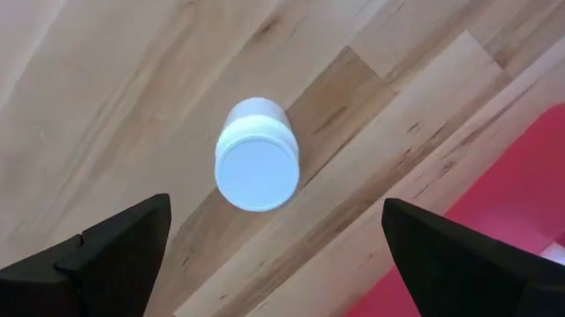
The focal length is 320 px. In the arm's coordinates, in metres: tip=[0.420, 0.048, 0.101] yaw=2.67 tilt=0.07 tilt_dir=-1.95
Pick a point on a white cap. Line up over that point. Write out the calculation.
White cap: pixel (256, 148)
Where the gripper would land: (277, 184)
Offset right in the picture ~ -0.009 m
Offset up in the picture ~ 0.016 m
Picture right, in the arm's axes = (cos(yaw), sin(yaw)) = (cos(2.67), sin(2.67)) = (-0.891, 0.454)
Picture up, in the arm's axes = (-sin(yaw), cos(yaw)) = (-0.454, -0.891)
Move = offset right * picture right + offset up * picture up = -0.009 * (-0.891, 0.454) + 0.016 * (-0.454, -0.891) = (0.001, -0.018) m
Goal = tip + move = (0.420, 0.048) + (0.001, -0.018) = (0.421, 0.030) m
Length of the move = sqrt(0.001**2 + (-0.018)**2) = 0.018 m
Lined up to begin with (within 0.02 m)? 0.018 < 0.02, so yes
